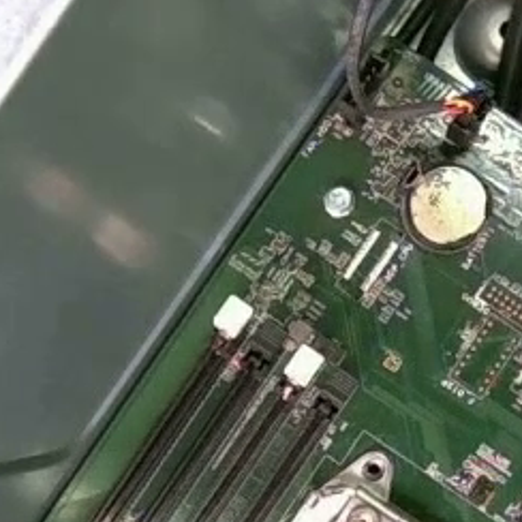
- Does a rightward nudge carry the coin battery located at [435, 206] toward the centre or away from the centre of the image?
A: away from the centre B: toward the centre
- A
- Suppose the picture is shown in a mirror. Does the coin battery located at [435, 206] then appear on the right?
A: no B: yes
- A
